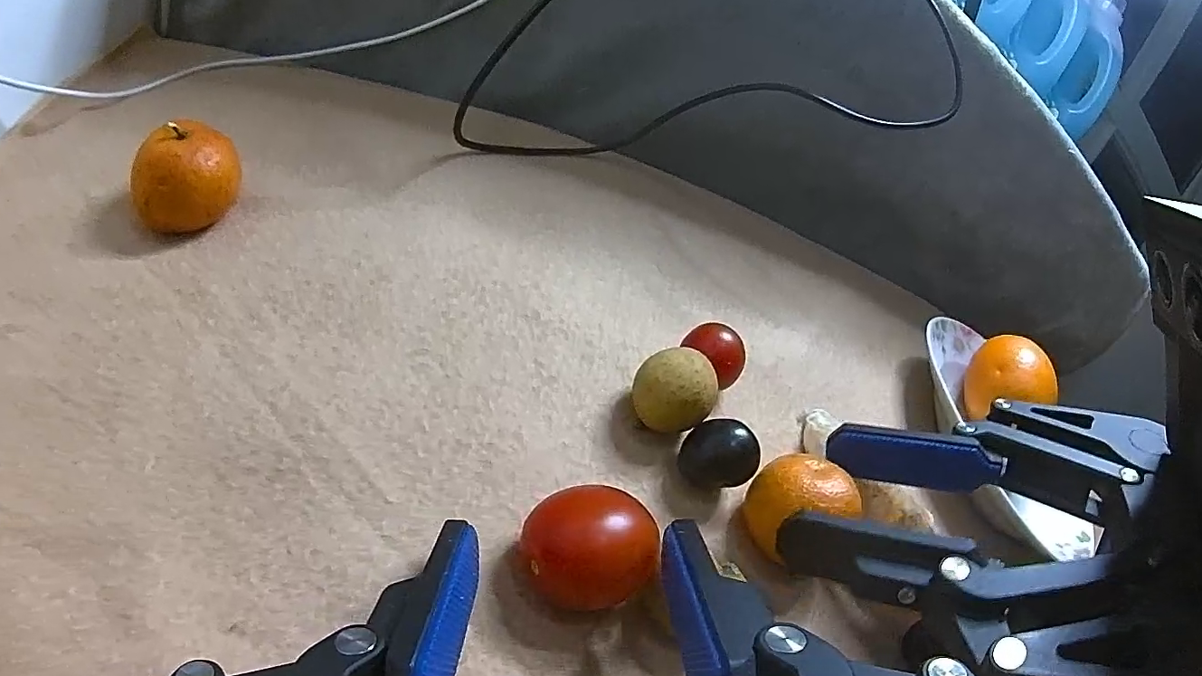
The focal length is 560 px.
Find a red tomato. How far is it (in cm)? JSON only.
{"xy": [589, 547], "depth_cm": 11.8}
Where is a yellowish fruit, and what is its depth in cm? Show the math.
Location: (674, 388)
Edge pixels: (631, 390), (717, 390)
Apparent size = 717 - 631 = 86 px
True size ~ 2.7 cm
Depth = focal length * true size / apparent size = 560 * 2.7 / 86 = 17.6 cm
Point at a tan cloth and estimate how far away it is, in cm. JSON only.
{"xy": [131, 458], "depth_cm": 10.2}
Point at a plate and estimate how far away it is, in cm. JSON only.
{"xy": [1016, 515], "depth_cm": 18.9}
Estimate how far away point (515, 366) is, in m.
0.170
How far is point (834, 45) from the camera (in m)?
0.233
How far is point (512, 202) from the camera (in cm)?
22.2
